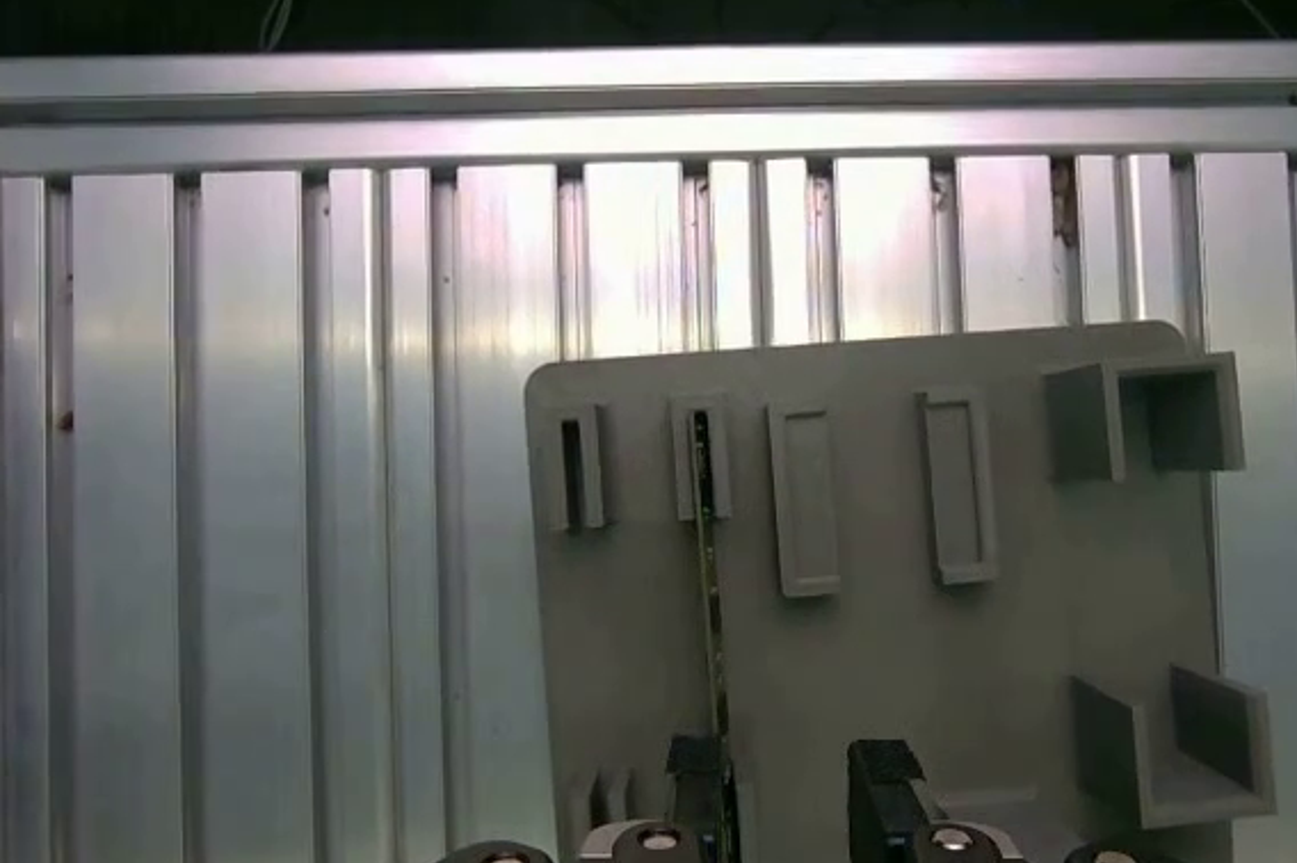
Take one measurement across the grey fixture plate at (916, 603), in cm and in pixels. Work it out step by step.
Real size ~ 20.6 cm
Edge pixels: (548, 671), (1213, 621)
Apparent size = sqrt((1213 - 548)**2 + (671 - 621)**2) = 667 px
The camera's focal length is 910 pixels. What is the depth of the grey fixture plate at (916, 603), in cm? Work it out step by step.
Distance from the camera = focal length * real size / apparent size = 910 * 20.6 / 667 = 28.1 cm
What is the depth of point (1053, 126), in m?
0.291
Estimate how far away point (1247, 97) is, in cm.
30.0
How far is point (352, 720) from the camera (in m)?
0.277
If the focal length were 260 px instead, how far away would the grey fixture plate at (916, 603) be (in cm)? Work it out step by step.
Distance from the camera = focal length * real size / apparent size = 260 * 20.6 / 667 = 8.0 cm
